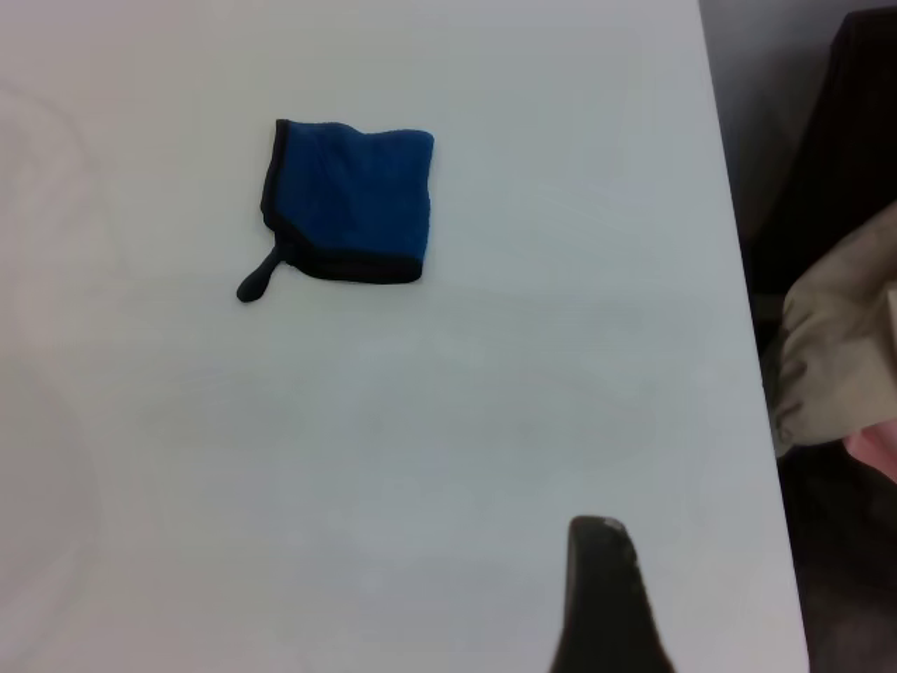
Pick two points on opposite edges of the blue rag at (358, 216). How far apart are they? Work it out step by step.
Real span ≈ 10.9 cm
Edges: (261, 210), (428, 222)
Apparent span = √((428 - 261)² + (222 - 210)²) = 167 px
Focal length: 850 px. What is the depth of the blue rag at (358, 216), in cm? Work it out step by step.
Distance from the camera = focal length · real span / apparent span = 850 · 10.9 / 167 = 55.5 cm
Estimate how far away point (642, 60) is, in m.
0.635
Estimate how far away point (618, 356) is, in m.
0.521
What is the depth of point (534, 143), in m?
0.596
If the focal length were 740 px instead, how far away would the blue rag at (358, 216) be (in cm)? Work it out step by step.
Distance from the camera = focal length · real span / apparent span = 740 · 10.9 / 167 = 48.3 cm
